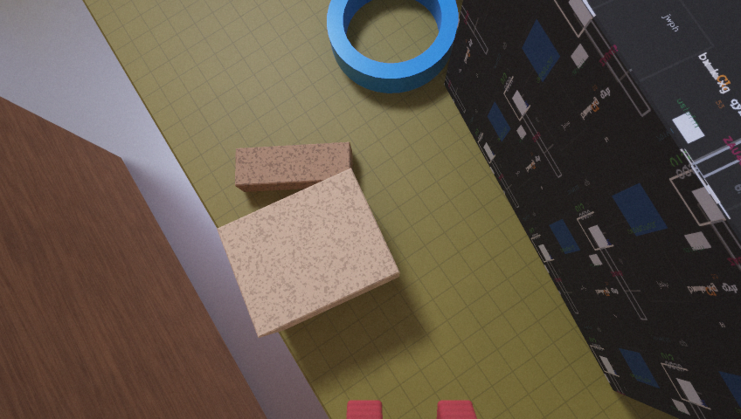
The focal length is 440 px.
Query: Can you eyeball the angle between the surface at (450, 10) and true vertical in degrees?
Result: Roughly 90 degrees.
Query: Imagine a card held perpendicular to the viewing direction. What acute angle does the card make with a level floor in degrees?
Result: Roughly 12 degrees.
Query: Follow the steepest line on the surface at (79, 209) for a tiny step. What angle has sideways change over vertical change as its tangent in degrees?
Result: Roughly 0 degrees.
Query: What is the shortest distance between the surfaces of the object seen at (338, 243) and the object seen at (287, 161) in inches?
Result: Roughly 0.2 inches.
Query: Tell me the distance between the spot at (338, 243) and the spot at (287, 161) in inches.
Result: Roughly 3.5 inches.
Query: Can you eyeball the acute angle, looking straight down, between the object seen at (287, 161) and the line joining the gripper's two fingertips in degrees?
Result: Roughly 2 degrees.
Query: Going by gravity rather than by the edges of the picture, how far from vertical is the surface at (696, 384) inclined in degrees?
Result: Roughly 0 degrees.
